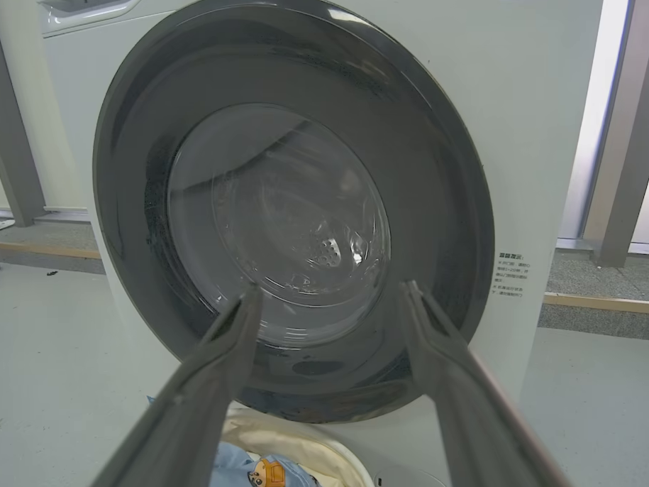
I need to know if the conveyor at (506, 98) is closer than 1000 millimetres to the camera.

Not in view.

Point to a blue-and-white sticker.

Blue-and-white sticker not found.

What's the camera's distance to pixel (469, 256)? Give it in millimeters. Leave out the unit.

316

